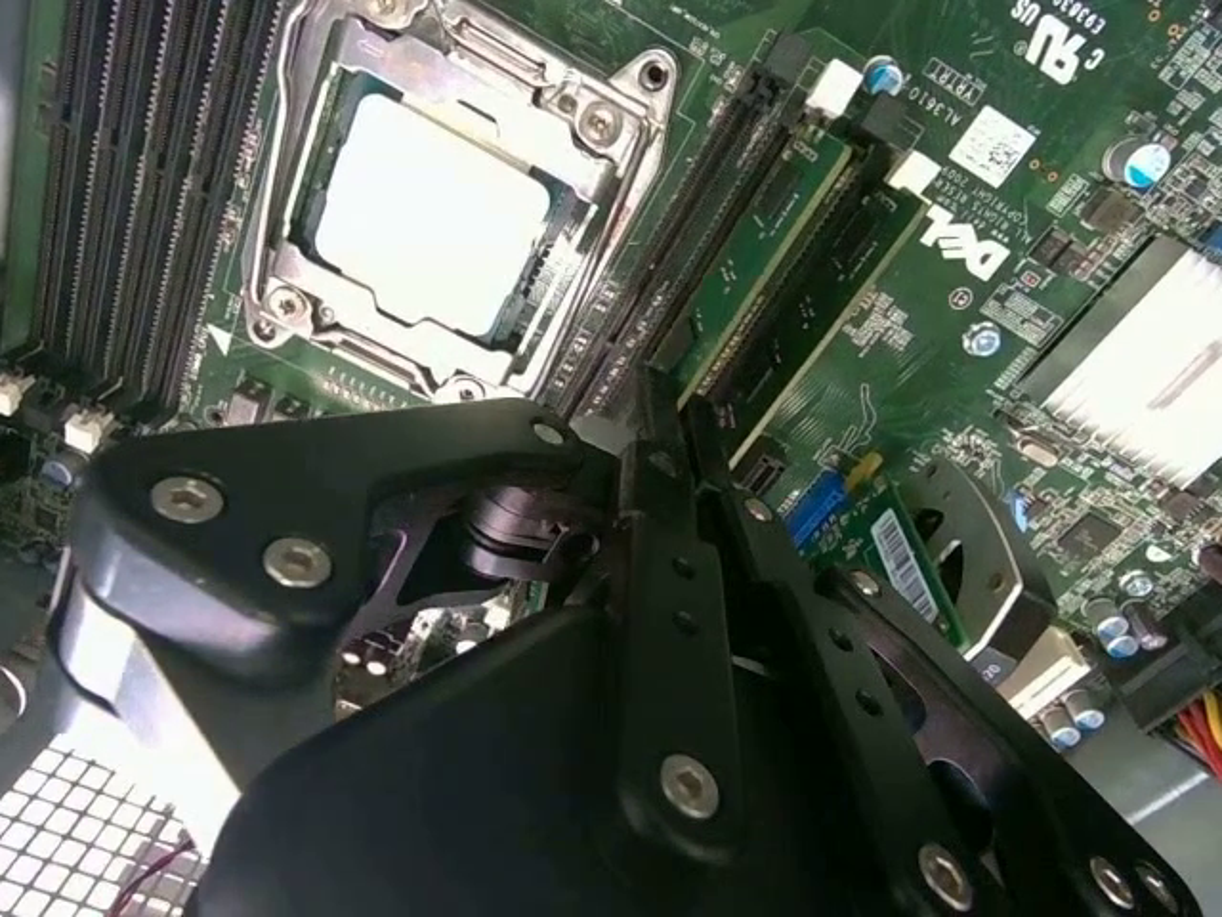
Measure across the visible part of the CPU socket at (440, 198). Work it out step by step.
True size ≈ 7.7 cm
Edges: (271, 163), (622, 237)
Size in the image = √((622 − 271)² + (237 − 163)²) = 359 px
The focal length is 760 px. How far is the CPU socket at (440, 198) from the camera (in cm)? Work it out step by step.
Distance = focal length × true size ÷ size in the image = 760 × 7.7 ÷ 359 = 16.3 cm
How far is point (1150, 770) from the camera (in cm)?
21.0
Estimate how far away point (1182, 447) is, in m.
0.169
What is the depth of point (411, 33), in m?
0.145
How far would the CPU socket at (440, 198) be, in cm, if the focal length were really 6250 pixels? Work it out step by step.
Distance = focal length × true size ÷ size in the image = 6250 × 7.7 ÷ 359 = 134.1 cm
